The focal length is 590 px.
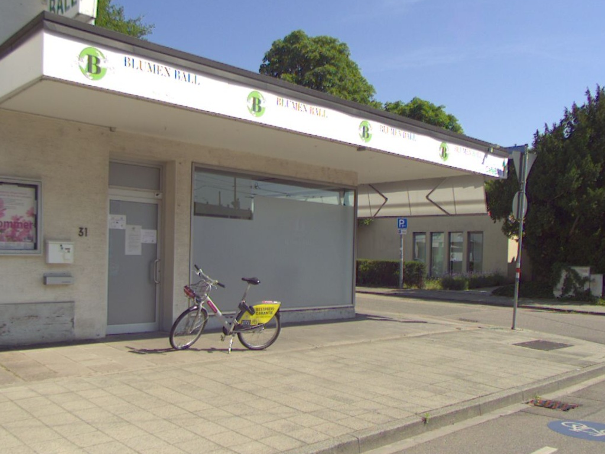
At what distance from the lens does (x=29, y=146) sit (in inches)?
305

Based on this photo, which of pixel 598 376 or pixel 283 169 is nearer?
pixel 598 376

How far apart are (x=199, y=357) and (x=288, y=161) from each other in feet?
15.9

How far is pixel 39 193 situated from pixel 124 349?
7.80ft

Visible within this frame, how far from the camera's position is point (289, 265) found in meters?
11.3

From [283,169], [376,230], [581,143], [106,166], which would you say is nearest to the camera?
[106,166]

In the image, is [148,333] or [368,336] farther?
[368,336]

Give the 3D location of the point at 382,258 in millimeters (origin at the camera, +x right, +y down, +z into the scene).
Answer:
(3344, 1326, 25338)

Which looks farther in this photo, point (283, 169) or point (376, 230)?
point (376, 230)

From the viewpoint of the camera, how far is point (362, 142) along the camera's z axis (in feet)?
30.6

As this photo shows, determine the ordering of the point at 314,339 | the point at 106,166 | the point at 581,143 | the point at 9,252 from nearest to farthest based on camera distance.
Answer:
1. the point at 9,252
2. the point at 106,166
3. the point at 314,339
4. the point at 581,143

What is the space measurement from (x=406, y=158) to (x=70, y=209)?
20.1 feet

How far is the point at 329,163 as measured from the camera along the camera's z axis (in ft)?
39.0

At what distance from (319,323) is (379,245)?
20.3 meters

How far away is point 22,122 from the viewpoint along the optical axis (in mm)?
7658

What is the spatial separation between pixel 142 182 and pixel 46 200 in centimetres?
158

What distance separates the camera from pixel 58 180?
316 inches

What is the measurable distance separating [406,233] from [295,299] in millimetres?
19582

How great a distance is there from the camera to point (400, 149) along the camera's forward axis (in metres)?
10.1

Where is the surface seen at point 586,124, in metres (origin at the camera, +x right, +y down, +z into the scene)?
(9.36, -3.24, 20.83)

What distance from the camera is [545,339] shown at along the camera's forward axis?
1135 cm

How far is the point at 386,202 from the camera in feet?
47.0

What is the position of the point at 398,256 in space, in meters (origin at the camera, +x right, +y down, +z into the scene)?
(4.80, 1.47, 30.44)
